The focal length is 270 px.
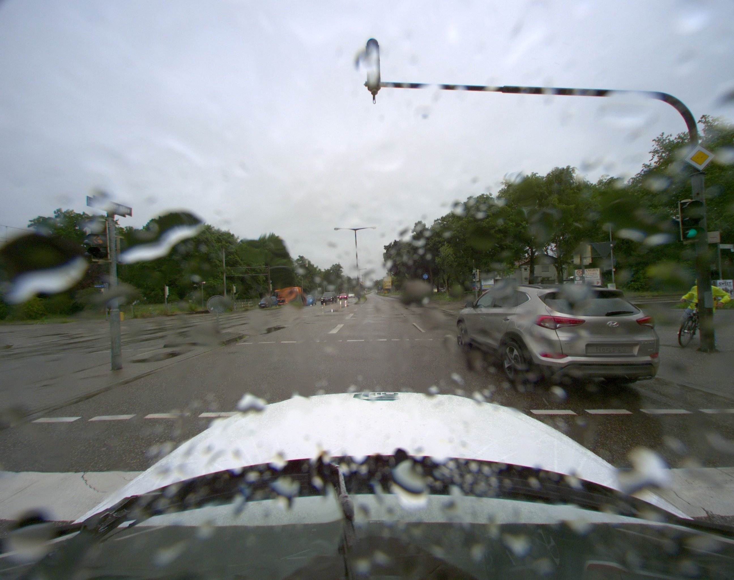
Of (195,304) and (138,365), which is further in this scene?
(195,304)

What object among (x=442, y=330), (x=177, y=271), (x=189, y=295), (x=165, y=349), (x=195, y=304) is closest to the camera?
(x=165, y=349)

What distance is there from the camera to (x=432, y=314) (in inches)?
623

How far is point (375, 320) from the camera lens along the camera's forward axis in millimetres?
13295

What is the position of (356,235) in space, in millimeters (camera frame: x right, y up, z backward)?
(-2115, 6977, -36724)

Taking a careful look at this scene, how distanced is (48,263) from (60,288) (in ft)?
11.2

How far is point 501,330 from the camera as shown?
4937 millimetres

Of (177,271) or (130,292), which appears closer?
(130,292)

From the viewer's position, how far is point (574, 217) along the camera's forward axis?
39527 millimetres

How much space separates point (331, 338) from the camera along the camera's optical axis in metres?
8.79

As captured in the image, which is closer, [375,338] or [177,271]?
[375,338]

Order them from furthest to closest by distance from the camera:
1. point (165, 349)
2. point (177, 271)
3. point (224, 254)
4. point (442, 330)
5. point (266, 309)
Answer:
point (224, 254)
point (177, 271)
point (266, 309)
point (442, 330)
point (165, 349)

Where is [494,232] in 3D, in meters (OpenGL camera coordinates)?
(17.35, 7.89, -38.94)

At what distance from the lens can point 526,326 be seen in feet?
13.5

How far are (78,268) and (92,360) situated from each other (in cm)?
4312

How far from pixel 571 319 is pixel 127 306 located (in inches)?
1820

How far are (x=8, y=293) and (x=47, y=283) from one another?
158ft

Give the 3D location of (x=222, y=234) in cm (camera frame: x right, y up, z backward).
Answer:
(-3281, 1159, -6023)

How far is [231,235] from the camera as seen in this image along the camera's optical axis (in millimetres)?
61946

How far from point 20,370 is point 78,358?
5.24m

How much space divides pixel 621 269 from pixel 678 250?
47.9 feet

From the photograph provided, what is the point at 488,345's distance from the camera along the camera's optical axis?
5461mm

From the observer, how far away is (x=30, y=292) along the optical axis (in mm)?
31180
